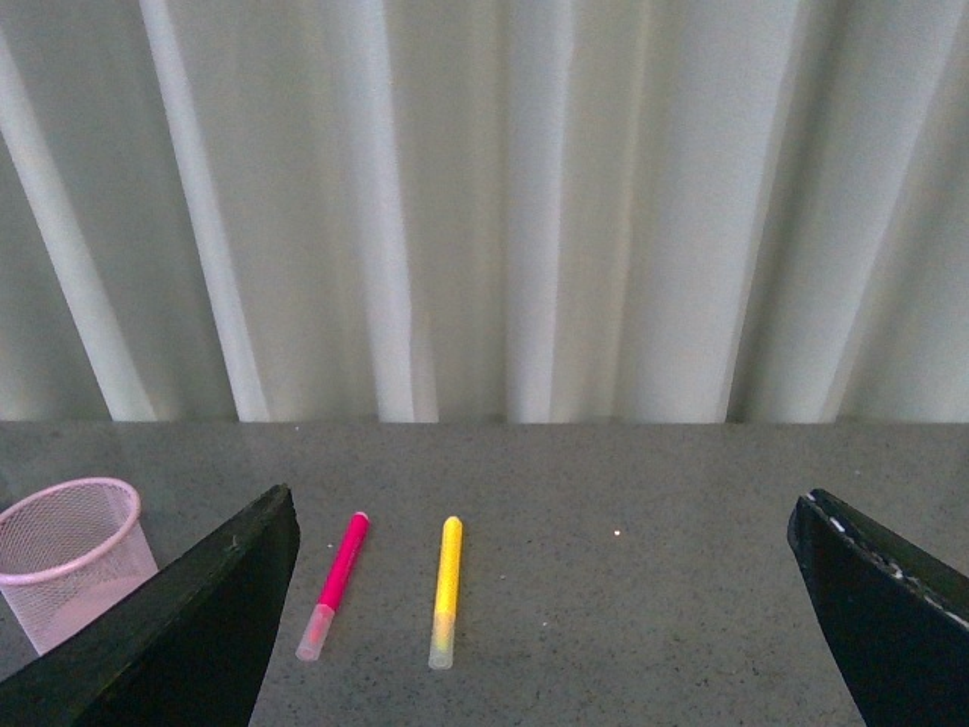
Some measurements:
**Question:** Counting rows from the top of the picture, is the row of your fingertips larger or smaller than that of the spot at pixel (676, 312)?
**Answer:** Larger

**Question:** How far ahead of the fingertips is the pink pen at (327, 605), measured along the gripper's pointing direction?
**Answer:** 0.214 m

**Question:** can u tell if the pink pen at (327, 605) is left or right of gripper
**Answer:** Left

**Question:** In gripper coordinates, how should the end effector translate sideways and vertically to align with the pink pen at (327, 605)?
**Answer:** Left by 0.122 m and down by 0.293 m

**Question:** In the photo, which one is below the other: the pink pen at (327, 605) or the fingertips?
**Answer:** The pink pen at (327, 605)

